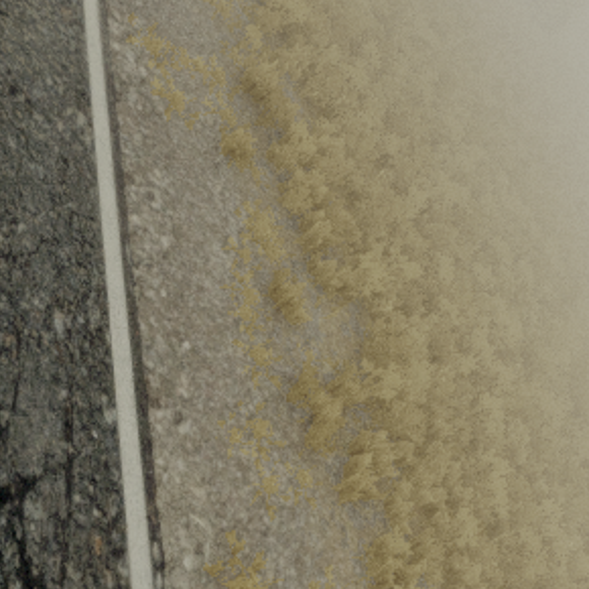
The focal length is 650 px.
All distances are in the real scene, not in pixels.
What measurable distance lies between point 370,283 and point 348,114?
127 inches

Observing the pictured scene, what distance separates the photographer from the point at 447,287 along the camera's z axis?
9.91 meters

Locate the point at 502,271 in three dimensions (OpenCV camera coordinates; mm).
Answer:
(4253, -485, 12628)

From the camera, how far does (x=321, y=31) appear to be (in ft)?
35.4

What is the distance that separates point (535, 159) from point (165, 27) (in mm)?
13391

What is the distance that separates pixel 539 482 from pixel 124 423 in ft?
22.8

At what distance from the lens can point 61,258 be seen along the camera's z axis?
210 inches

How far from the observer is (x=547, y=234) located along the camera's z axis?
1529 cm

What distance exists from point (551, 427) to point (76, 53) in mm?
8450

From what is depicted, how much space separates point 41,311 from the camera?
16.4 ft

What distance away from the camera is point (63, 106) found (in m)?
6.09

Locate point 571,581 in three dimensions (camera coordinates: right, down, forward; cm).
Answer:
(396, 407, 891)

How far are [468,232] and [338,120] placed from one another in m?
3.50

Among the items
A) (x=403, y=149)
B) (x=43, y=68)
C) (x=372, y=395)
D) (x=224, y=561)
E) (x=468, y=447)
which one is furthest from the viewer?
(x=403, y=149)

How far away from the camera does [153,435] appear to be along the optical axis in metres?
5.37

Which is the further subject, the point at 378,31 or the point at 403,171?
the point at 378,31

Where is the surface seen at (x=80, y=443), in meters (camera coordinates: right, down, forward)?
(-1.36, 0.97, 4.77)

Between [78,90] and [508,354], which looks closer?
[78,90]

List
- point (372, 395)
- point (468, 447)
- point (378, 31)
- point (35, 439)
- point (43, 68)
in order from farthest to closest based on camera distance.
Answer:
point (378, 31), point (468, 447), point (372, 395), point (43, 68), point (35, 439)

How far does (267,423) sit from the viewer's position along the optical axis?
242 inches

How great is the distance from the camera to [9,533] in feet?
13.8

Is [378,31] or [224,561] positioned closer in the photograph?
[224,561]

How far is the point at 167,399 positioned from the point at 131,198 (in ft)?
6.37
